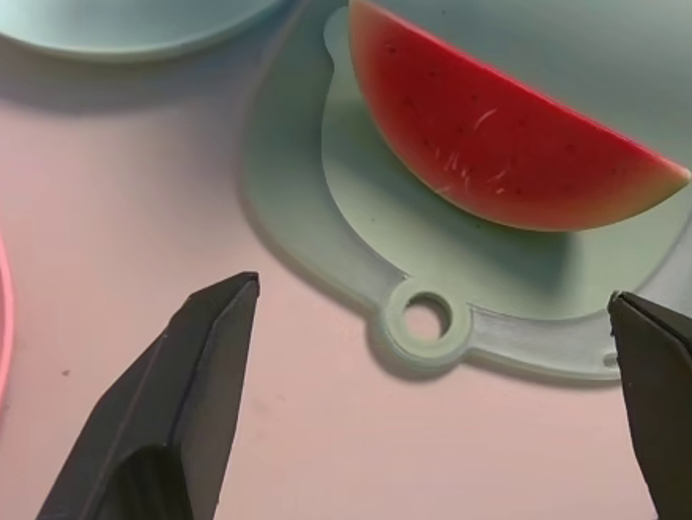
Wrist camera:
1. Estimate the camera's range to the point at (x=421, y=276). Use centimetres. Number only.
22.7
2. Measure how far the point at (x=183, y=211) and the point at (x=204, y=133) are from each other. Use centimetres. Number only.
3.6
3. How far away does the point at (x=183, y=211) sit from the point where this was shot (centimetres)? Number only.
24.5
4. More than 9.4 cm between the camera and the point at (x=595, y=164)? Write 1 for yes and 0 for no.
1
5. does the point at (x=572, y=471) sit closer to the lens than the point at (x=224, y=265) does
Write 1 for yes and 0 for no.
1
